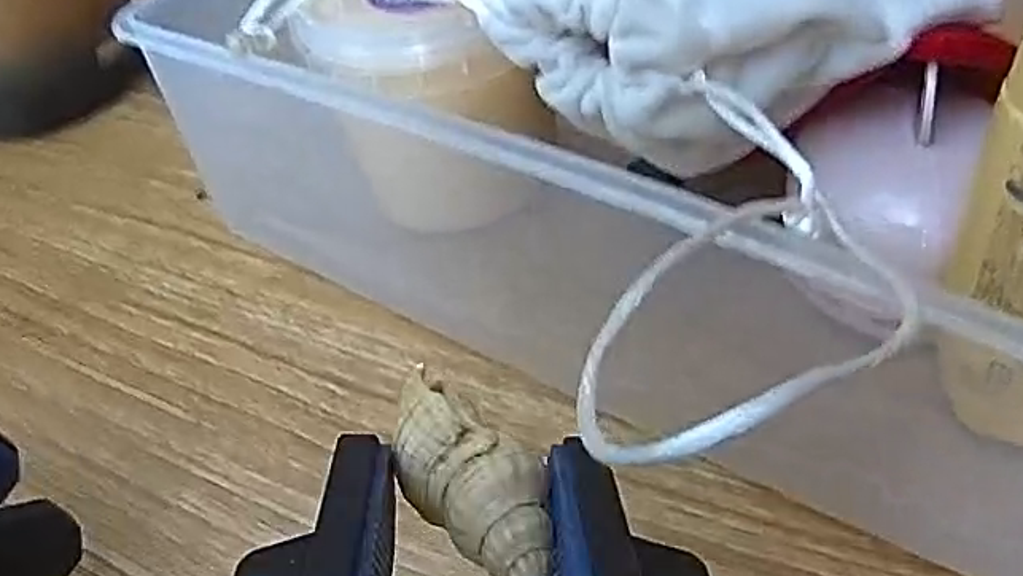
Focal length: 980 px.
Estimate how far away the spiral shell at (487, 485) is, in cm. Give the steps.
Physical size ≈ 1.4 cm
Opposite edges: (447, 535), (521, 446)
Size in the image = √((521 - 447)² + (535 - 446)²) = 116 px
Depth = focal length × physical size / size in the image = 980 × 1.4 / 116 = 11.8 cm
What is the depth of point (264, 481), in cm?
21.8
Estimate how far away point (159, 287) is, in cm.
27.2
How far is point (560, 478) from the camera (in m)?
0.112
